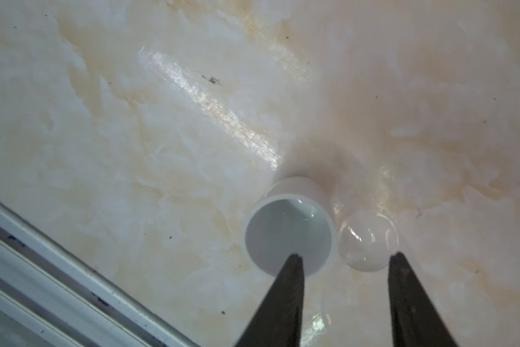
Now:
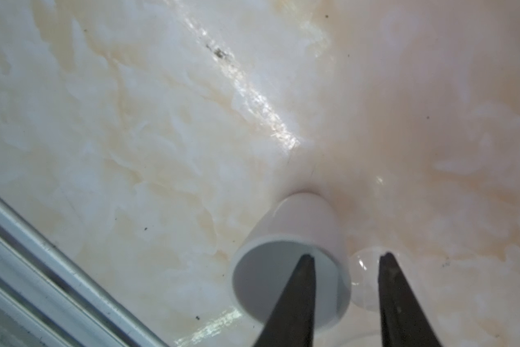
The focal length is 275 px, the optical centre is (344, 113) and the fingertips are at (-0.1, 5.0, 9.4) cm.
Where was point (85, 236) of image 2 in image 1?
[120, 255]
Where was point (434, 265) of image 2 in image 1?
[410, 218]
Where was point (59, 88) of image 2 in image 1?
[92, 132]
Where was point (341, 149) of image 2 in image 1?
[317, 136]
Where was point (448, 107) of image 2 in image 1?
[389, 86]
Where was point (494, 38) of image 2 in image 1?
[409, 29]
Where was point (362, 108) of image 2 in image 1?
[326, 100]
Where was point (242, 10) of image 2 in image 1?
[225, 45]
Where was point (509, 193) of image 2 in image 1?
[452, 143]
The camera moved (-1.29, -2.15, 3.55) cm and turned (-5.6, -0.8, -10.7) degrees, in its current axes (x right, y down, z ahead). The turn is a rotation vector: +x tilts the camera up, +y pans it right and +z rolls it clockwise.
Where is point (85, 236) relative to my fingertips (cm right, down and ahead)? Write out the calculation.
Same point in image 1: (120, 255)
Lens distortion: small
With the camera's turn undone = (120, 255) rotated by (5.6, 0.8, 10.7) degrees = (115, 181)
Parallax in y = 181 - 236 = -55 px
Pixels from centre = 181 - 113 = 68 px
Depth = (focal length * move down - pixels from centre * move ahead) / parallax = (275 * (-2.15) - 68 * 3.55) / (-55) = (-591.25 - 241.4) / (-55) = -832.65 / (-55) = 15.1 cm
Right of the camera ≈ -14.3 cm
Down from the camera ≈ 6.3 cm
From the fingertips = (right, down, depth) - fingertips = (-14.3, 6.3, 15.1) - (-0.1, 5.0, 9.4) = (-14.2, 1.3, 5.7) cm
Between the fingers? no
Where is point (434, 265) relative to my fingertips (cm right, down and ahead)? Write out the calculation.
Same point in image 1: (410, 218)
Lens distortion: small
With the camera's turn undone = (410, 218) rotated by (5.6, 0.8, 10.7) degrees = (394, 199)
Parallax in y = 199 - 265 = -66 px
Pixels from centre = 199 - 113 = 86 px
Depth = (focal length * move down - pixels from centre * move ahead) / parallax = (275 * (-2.15) - 86 * 3.55) / (-66) = (-591.25 - 305.3) / (-66) = -896.55 / (-66) = 13.6 cm
Right of the camera ≈ 4.5 cm
Down from the camera ≈ 7.1 cm
From the fingertips = (right, down, depth) - fingertips = (4.5, 7.1, 13.6) - (-0.1, 5.0, 9.4) = (4.6, 2.1, 4.2) cm
Between the fingers? no
